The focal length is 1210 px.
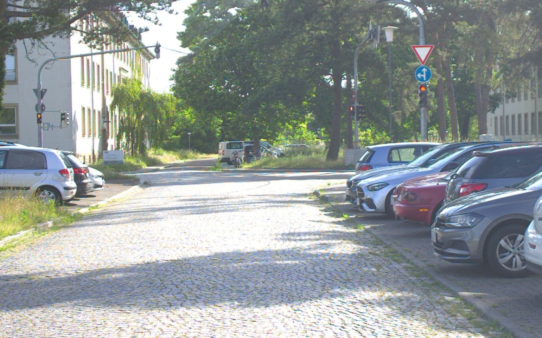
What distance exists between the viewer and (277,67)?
72.0 metres

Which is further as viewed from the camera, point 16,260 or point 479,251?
point 16,260

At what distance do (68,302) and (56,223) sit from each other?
12.2 m

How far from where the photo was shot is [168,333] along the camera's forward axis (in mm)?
9477

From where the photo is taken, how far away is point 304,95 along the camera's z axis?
74018 mm

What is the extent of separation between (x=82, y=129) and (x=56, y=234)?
185ft

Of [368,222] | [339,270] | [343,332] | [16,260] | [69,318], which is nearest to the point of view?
[343,332]

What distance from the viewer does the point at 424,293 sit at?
12.6 metres

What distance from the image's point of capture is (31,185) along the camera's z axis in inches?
1105

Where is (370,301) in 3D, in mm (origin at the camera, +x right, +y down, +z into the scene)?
(958, 1273, 11671)

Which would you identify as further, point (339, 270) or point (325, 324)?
point (339, 270)

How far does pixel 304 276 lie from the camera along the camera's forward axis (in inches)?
542

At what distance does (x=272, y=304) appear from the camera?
37.0 feet

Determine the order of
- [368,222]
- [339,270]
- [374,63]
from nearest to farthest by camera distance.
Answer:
[339,270] < [368,222] < [374,63]

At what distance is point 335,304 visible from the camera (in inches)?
445

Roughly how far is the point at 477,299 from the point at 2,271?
6.16 meters

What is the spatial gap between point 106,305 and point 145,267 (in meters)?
3.54

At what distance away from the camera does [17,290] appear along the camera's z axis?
41.6 feet

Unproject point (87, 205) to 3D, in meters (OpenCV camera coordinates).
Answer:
(-4.70, 0.93, 30.78)

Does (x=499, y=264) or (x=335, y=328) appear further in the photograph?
(x=499, y=264)

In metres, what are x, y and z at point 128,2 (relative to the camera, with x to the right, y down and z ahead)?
(-5.40, -6.28, 45.70)

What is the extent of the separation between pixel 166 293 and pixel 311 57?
5861 centimetres

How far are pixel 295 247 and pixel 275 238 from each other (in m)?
1.56
